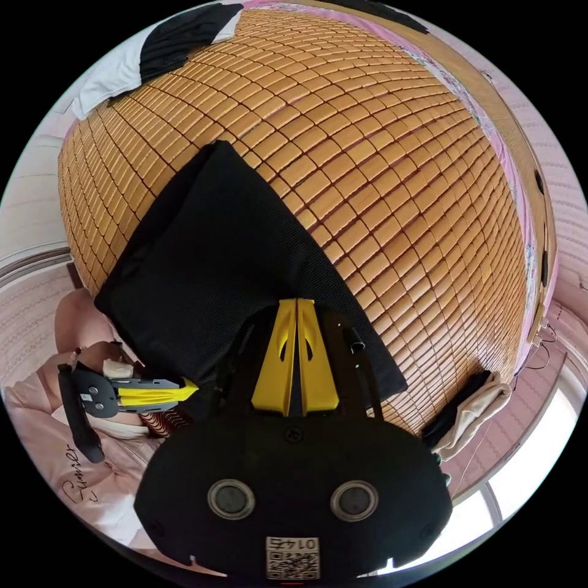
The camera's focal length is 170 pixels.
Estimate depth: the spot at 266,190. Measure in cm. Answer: 16.7
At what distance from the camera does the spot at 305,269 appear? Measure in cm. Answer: 19.7
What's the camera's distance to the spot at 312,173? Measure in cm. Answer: 18.6
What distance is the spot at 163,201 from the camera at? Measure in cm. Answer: 16.8
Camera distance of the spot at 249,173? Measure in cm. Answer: 15.8
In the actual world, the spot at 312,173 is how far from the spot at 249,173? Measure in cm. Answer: 8.1
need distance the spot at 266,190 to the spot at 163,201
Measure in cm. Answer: 14.6
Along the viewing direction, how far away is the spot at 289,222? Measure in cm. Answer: 18.1
